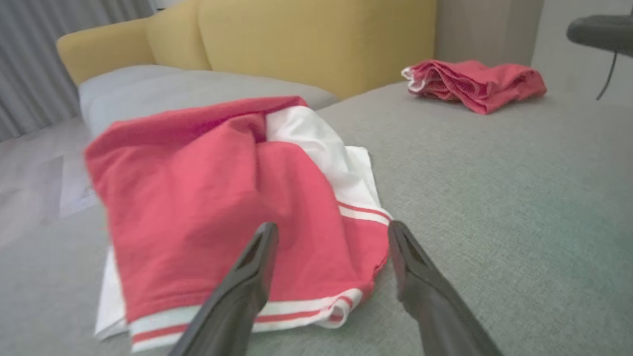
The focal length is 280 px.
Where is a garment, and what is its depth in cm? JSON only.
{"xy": [195, 207], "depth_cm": 14.1}
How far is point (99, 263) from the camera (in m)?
0.206
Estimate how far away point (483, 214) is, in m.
0.207
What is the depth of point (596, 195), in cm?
21.7
